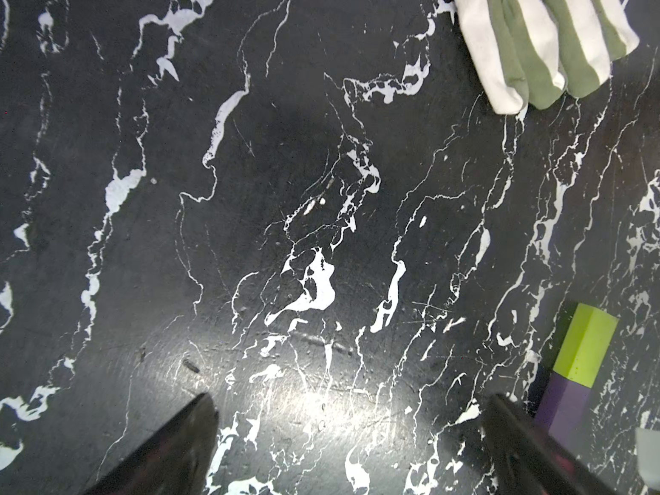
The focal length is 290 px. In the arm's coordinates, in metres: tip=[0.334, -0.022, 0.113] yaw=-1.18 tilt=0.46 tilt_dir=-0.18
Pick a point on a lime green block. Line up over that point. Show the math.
Lime green block: pixel (589, 335)
Going straight down, the gripper lands at: (316, 315)
Gap right in the picture ≈ 0.223 m
Gap up in the picture ≈ -0.028 m
Picture right, in the arm's axes = (cos(yaw), sin(yaw)) = (cos(-1.18), sin(-1.18)) = (0.381, -0.925)
Picture up, in the arm's axes = (-sin(yaw), cos(yaw)) = (0.925, 0.381)
Move = gap right × picture right + gap up × picture up = 0.223 × (0.381, -0.925) + (-0.028) × (0.925, 0.381) = (0.059, -0.217) m
New position = tip + move = (0.334, -0.022) + (0.059, -0.217) = (0.393, -0.239) m
Length of the move = √(0.059² + (-0.217)²) = 0.225 m
Lined up already (within 0.02 m)? 0.225 ≥ 0.02, so no
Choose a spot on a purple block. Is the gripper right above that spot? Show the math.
Purple block: pixel (561, 409)
Going straight down, the gripper lands at: (316, 315)
Gap right in the picture ≈ 0.199 m
Gap up in the picture ≈ -0.085 m
Picture right, in the arm's axes = (cos(yaw), sin(yaw)) = (cos(-1.18), sin(-1.18)) = (0.381, -0.925)
Picture up, in the arm's axes = (-sin(yaw), cos(yaw)) = (0.925, 0.381)
Move = gap right × picture right + gap up × picture up = 0.199 × (0.381, -0.925) + (-0.085) × (0.925, 0.381) = (-0.003, -0.216) m
New position = tip + move = (0.334, -0.022) + (-0.003, -0.216) = (0.331, -0.238) m
Length of the move = √((-0.003)² + (-0.216)²) = 0.216 m
Lined up (within 0.02 m)? 0.216 ≥ 0.02, so no
